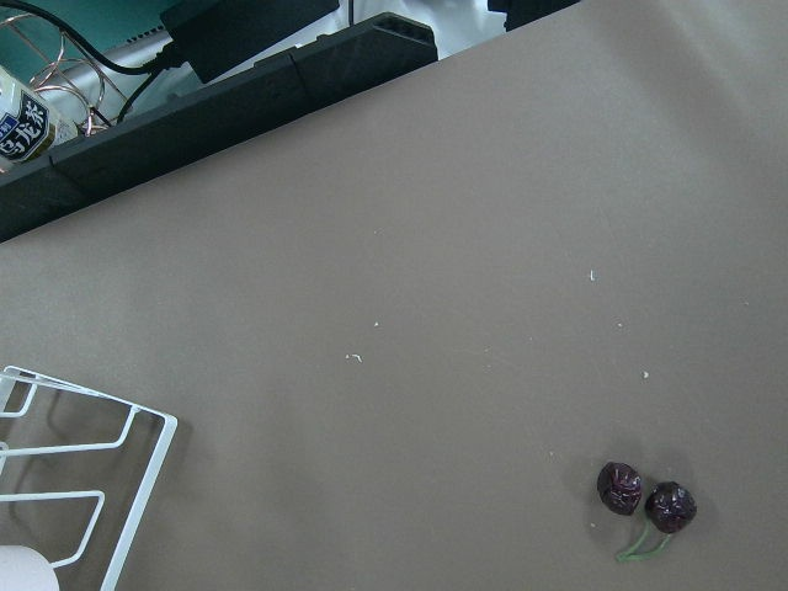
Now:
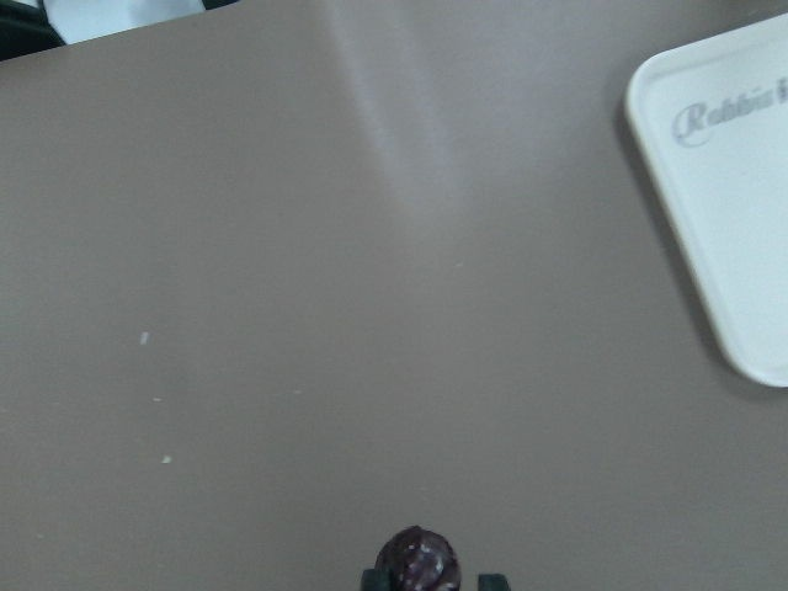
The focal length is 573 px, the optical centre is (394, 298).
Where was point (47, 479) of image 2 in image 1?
[538, 403]
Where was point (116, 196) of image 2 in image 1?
[532, 166]
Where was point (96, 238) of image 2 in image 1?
[525, 201]
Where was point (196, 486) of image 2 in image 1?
[675, 396]
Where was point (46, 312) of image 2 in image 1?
[498, 266]
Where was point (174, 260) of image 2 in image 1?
[597, 209]
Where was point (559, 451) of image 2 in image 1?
out of view
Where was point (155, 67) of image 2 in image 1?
[535, 60]
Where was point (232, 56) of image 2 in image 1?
[597, 41]
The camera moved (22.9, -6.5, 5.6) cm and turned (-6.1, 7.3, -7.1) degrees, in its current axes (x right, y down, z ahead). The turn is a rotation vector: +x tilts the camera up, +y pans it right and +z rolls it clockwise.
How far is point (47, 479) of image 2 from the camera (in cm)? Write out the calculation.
Same point in image 1: (538, 403)
Lens distortion: small
With the camera's turn undone = (538, 403) rotated by (6.1, -7.3, 7.1) degrees = (451, 351)
Parallax in x = 451 - 47 = 404 px
Pixels from centre = 451 - 394 = 57 px
Depth = (focal length × move right - pixels from centre × move ahead) / parallax = (573 × 22.9 - 57 × 5.6) / 404 = (13121.7 - 319.2) / 404 = 12802.5 / 404 = 31.7 cm
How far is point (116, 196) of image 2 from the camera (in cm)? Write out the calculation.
Same point in image 1: (532, 166)
Lens distortion: small
With the camera's turn undone = (532, 166) rotated by (6.1, -7.3, 7.1) degrees = (479, 118)
Parallax in x = 479 - 116 = 363 px
Pixels from centre = 479 - 394 = 85 px
Depth = (focal length × move right - pixels from centre × move ahead) / parallax = (573 × 22.9 - 85 × 5.6) / 363 = (13121.7 - 476) / 363 = 12645.7 / 363 = 34.8 cm
